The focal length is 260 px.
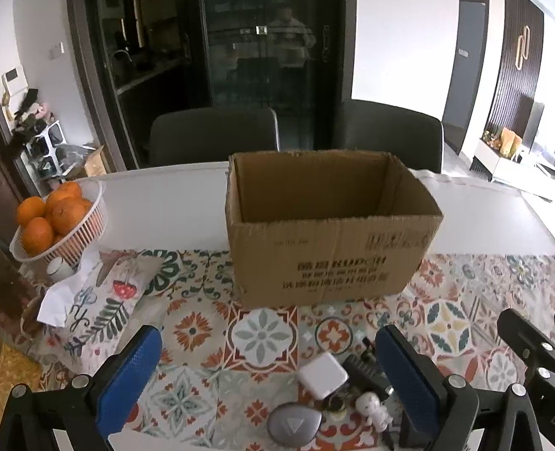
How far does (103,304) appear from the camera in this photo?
0.271 meters

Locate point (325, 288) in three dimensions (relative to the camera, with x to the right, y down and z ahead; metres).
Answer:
(0.060, 0.077, 0.307)

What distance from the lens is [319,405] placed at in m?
0.238

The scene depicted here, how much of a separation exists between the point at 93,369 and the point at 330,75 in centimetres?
154.9

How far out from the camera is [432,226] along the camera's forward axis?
0.244 meters

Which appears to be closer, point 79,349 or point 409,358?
point 409,358

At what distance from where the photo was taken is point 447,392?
5.6cm

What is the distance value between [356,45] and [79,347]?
4.897 feet

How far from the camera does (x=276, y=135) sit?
0.641 m

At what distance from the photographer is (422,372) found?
6.7 centimetres

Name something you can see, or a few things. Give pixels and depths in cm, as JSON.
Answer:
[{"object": "black adapter", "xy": [366, 370], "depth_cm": 24.3}, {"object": "patterned tissue pouch", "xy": [103, 301], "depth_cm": 27.3}, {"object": "white square charger", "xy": [322, 374], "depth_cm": 24.1}, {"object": "small white figurine", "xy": [374, 408], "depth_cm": 21.1}, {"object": "patterned tablecloth", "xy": [204, 330], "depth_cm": 30.9}]

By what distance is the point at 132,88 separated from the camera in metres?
1.654

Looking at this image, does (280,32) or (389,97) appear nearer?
(280,32)

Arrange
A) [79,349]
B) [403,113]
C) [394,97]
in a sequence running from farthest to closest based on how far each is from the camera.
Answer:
1. [394,97]
2. [403,113]
3. [79,349]

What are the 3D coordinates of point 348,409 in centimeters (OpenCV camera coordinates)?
(8.5, 20.7, 23.2)

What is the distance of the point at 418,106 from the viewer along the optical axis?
123.3cm

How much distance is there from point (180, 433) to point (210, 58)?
156.7cm

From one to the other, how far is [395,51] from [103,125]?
70.19 inches
